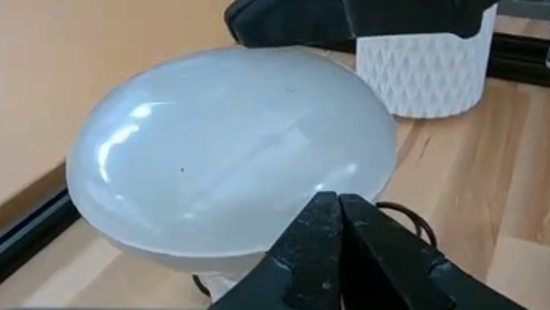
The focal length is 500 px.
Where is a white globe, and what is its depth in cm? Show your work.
Location: (240, 130)
Edges: (95, 227), (358, 79)
Span in pixels = √((358 - 95)² + (227 - 79)²) = 302 px
Actual span ≈ 9.1 cm
Depth = focal length × actual span / span in pixels = 500 × 9.1 / 302 = 15.1 cm
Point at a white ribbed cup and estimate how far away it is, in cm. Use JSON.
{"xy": [423, 69], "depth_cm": 41.0}
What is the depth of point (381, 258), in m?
0.073
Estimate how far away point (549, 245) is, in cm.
31.3
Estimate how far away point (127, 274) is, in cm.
31.1
